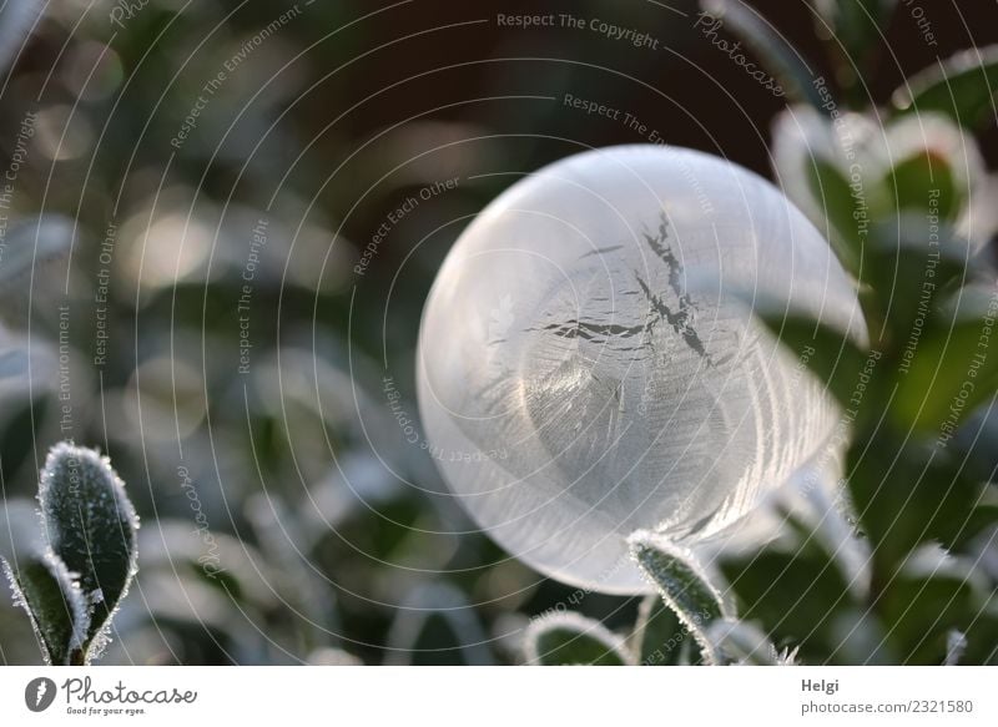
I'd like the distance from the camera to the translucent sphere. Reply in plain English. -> The camera sees the translucent sphere at a depth of 19.3 cm.
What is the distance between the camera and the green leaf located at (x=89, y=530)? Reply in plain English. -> The estimated depth of the green leaf located at (x=89, y=530) from the camera is 16.6 cm.
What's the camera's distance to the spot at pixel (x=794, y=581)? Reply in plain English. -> Judging by eye, the spot at pixel (x=794, y=581) is 17.9 cm from the camera.
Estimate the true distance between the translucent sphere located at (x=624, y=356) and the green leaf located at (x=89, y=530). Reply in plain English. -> The distance of the translucent sphere located at (x=624, y=356) from the green leaf located at (x=89, y=530) is about 6.1 cm.
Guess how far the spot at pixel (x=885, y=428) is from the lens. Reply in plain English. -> Judging by eye, the spot at pixel (x=885, y=428) is 17.5 cm from the camera.
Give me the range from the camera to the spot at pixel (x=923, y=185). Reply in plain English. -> The spot at pixel (x=923, y=185) is at a depth of 17.9 cm.
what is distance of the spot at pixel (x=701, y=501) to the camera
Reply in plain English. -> Looking through the camera, the spot at pixel (x=701, y=501) is about 18.8 cm away.
